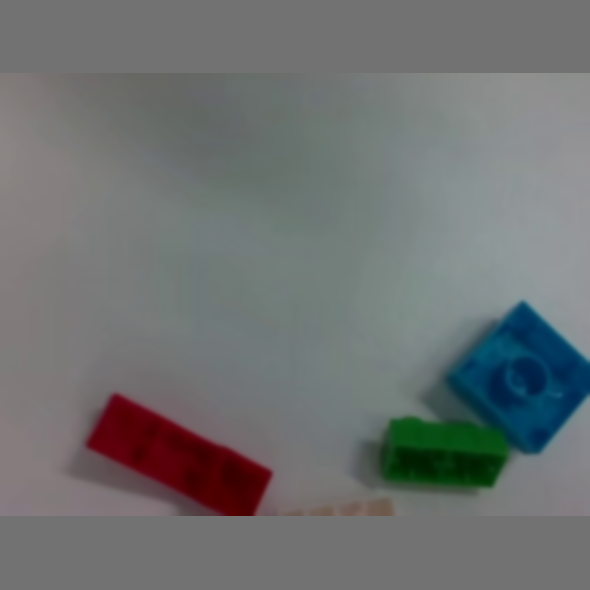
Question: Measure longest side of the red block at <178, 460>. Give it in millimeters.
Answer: 49 mm

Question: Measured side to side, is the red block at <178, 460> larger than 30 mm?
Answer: no

